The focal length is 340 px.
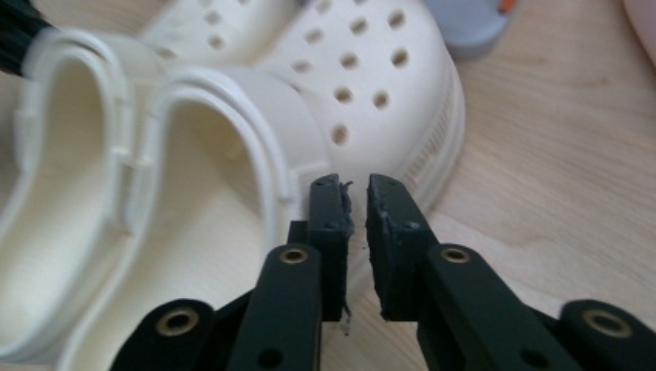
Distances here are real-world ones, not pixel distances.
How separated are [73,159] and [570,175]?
0.285 metres

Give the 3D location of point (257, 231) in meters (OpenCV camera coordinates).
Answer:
(-0.038, 0.025, 0.185)

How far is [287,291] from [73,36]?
0.171 m

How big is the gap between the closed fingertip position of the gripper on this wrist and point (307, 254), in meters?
0.042

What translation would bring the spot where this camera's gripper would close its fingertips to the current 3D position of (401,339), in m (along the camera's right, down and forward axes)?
(0.026, 0.063, 0.043)

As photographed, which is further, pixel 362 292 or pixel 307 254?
pixel 362 292

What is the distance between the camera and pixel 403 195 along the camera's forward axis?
93mm

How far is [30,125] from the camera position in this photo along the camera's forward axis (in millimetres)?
194

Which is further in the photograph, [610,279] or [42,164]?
[42,164]

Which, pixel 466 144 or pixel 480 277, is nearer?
pixel 480 277

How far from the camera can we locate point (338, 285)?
3.07 inches

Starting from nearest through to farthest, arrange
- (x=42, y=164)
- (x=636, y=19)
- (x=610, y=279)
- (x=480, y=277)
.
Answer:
1. (x=480, y=277)
2. (x=610, y=279)
3. (x=636, y=19)
4. (x=42, y=164)

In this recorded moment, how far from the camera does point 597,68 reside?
0.605 ft

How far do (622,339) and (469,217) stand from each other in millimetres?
120

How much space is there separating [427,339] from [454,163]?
0.421 ft

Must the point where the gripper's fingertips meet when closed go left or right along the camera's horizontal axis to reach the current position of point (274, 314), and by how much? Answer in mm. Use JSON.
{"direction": "left", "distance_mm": 18}

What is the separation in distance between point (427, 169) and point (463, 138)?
0.128 ft

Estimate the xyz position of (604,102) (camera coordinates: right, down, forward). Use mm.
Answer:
(146, -44, 176)

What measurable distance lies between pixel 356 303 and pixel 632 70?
0.192 metres

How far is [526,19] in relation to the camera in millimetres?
210

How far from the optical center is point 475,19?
206mm

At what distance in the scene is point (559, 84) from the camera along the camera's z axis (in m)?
0.187

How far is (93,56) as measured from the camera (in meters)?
0.152

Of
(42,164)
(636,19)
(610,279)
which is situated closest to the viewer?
(610,279)

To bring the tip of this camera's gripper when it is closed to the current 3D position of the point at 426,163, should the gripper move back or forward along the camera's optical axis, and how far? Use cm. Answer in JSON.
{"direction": "forward", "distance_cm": 4.9}

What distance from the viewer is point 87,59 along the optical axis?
153mm

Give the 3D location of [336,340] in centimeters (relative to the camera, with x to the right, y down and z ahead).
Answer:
(0.5, 7.5, 16.2)
